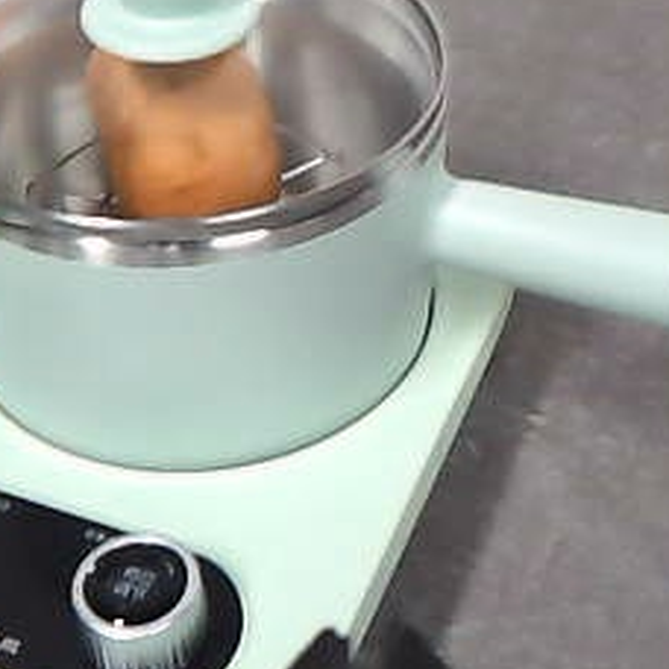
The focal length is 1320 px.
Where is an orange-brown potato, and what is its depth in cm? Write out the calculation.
Location: (189, 130)
Edge pixels: (99, 134), (275, 130)
Size in pixels = √((275 - 99)² + (134 - 130)²) = 176 px
Physical size ≈ 5.1 cm
Distance = focal length · physical size / size in pixels = 1320 · 5.1 / 176 = 38.2 cm
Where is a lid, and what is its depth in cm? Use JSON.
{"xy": [344, 48], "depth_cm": 41.5}
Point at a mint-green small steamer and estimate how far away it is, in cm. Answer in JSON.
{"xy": [212, 341], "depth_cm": 35.2}
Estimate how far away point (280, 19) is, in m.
0.42
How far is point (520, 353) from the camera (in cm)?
50.1
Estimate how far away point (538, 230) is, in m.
0.37
